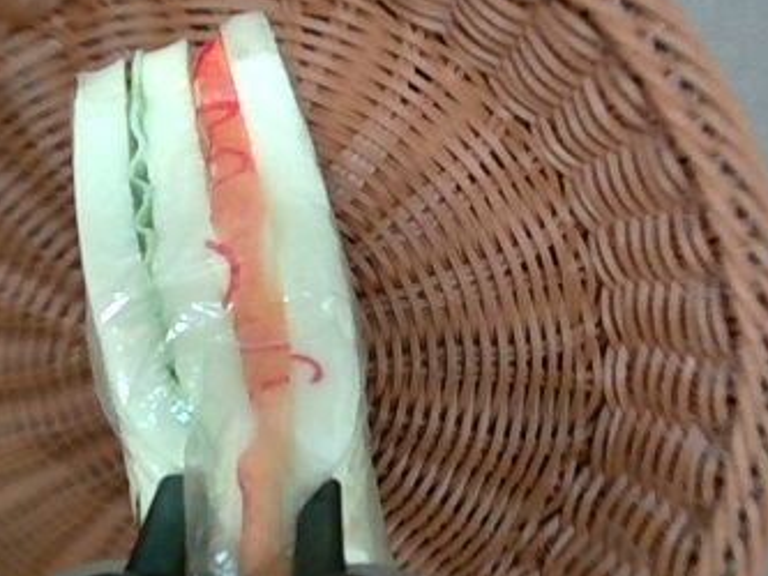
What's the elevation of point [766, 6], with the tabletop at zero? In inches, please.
about 0.0 inches
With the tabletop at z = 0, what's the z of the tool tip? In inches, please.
about 4.5 inches
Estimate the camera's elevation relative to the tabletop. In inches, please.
about 10.5 inches
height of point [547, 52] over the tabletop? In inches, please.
about 1.4 inches
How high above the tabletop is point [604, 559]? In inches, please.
about 1.4 inches
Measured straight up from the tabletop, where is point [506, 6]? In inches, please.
about 1.6 inches
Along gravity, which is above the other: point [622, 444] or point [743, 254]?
point [743, 254]
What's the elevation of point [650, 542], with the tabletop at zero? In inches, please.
about 1.7 inches
